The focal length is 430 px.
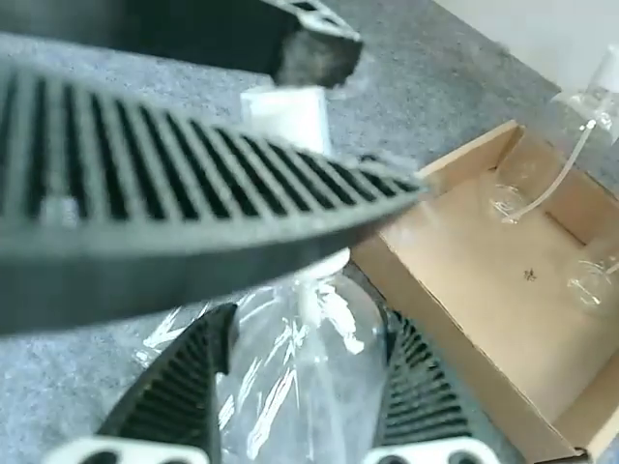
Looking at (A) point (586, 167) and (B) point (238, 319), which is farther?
(A) point (586, 167)

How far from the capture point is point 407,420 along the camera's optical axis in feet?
0.271

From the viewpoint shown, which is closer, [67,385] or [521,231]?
[67,385]

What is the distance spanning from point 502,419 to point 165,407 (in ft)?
0.604

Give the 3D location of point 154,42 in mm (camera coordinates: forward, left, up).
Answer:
(67, 25, 29)

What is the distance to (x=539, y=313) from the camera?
26.3cm

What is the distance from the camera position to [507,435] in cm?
21.5

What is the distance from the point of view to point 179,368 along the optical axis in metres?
0.093

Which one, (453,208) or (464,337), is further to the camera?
(453,208)

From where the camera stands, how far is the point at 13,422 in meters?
0.186

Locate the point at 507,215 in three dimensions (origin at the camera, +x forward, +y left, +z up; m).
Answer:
(0.303, -0.129, 0.012)

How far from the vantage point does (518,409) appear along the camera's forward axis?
0.651 ft

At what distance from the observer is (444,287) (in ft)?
0.857

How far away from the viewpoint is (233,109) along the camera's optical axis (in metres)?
0.316

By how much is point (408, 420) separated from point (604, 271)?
26.5 centimetres

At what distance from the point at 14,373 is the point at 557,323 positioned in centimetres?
28.7

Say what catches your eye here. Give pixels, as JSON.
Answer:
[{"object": "clear bottle", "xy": [299, 376]}]
